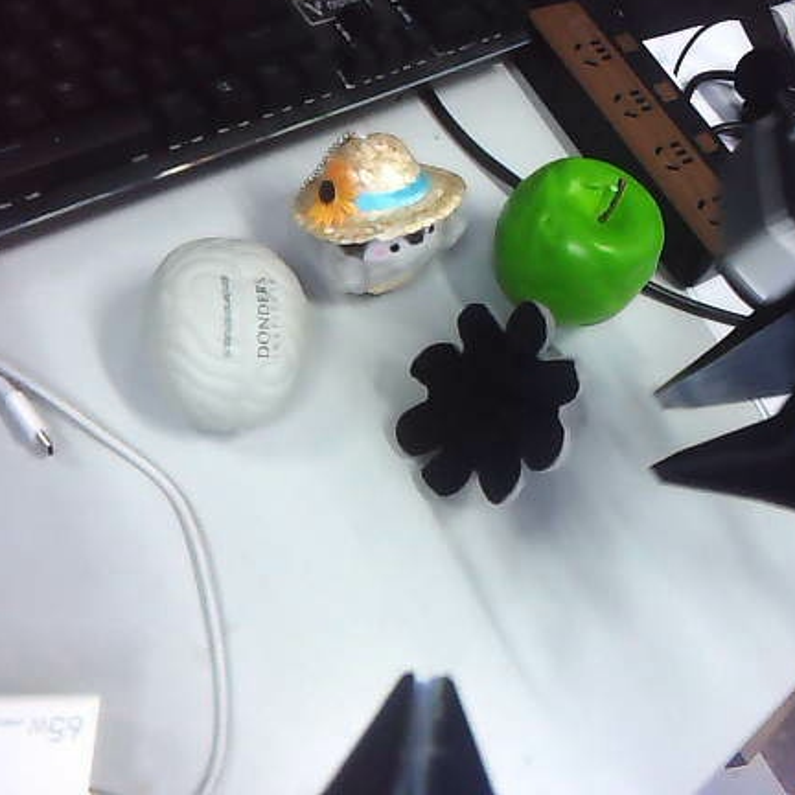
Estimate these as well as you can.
Question: How far off is the brown power strip at [661, 146] from whoever took this picture in mm?
Answer: 492 millimeters

Question: How wide do my fingers need to spread to hold the straw hat at [370, 192] in mm?
Answer: 49 millimeters

